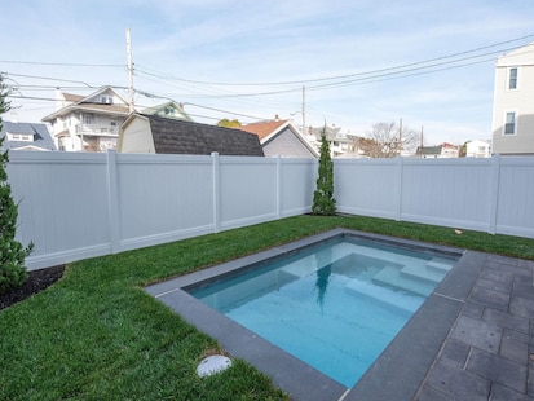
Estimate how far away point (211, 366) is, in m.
2.38
